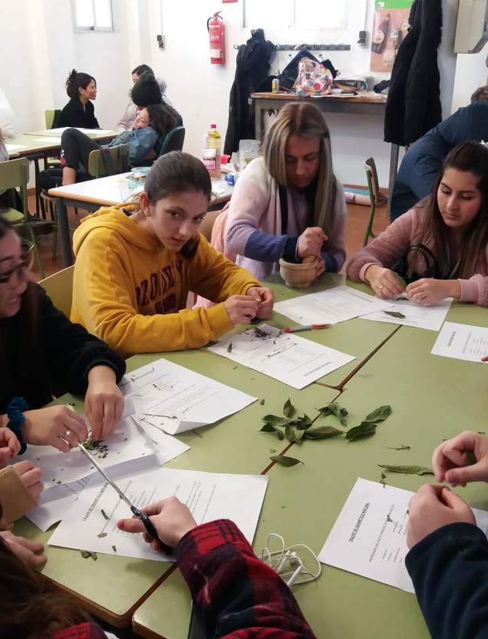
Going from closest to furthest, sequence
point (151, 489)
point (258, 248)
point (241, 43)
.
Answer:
point (151, 489) → point (258, 248) → point (241, 43)

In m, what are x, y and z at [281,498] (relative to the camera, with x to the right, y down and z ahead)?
(0.06, 0.31, 1.05)

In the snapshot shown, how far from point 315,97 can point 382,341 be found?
492 cm

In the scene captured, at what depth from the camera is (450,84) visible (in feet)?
14.8

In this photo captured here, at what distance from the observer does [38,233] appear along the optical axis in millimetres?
5163

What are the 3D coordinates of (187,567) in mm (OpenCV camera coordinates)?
(-79, 345, 855)

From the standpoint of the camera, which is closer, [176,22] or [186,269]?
[186,269]

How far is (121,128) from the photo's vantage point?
657 cm

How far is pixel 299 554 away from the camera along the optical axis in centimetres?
93

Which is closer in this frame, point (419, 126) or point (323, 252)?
point (323, 252)

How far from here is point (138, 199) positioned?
1863mm

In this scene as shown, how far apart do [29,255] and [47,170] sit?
4.46 m

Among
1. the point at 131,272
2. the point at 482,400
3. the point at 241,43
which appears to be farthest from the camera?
the point at 241,43

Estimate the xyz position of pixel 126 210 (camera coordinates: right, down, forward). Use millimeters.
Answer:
(-360, -334, 1893)

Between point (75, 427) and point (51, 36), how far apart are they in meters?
6.61

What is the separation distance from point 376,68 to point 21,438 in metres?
6.16

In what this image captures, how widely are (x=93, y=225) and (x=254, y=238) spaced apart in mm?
636

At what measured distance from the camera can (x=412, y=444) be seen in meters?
1.20

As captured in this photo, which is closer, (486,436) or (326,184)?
(486,436)

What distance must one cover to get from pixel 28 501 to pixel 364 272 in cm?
143

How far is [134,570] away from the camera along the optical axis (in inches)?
35.7

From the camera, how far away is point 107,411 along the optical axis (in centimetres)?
126

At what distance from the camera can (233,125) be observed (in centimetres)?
697
